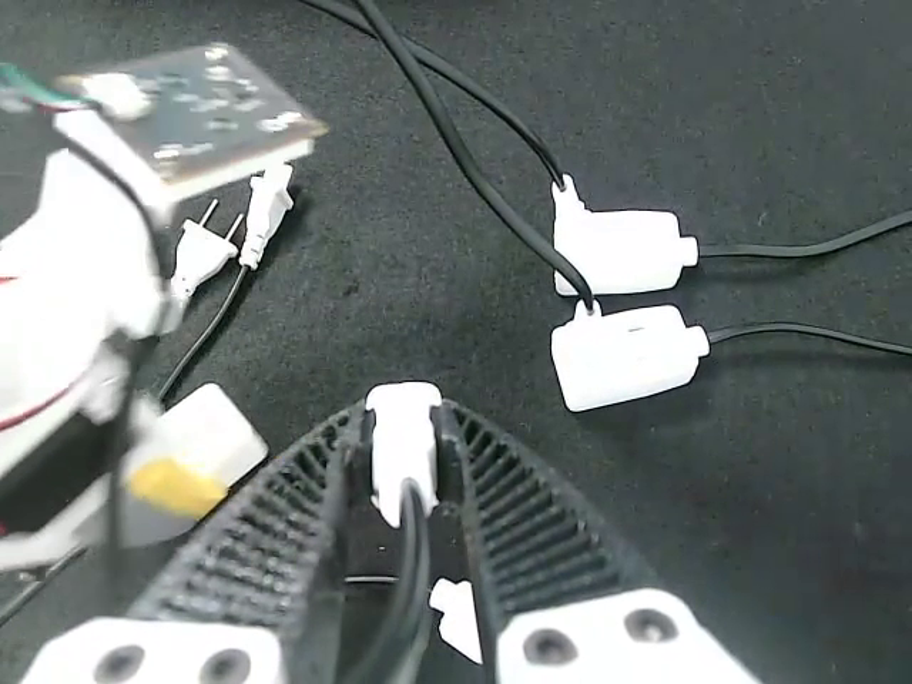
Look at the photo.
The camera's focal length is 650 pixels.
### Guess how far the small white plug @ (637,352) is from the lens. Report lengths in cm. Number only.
23.5

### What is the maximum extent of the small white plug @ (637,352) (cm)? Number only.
5.6

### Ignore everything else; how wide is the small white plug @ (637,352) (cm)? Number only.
3.2

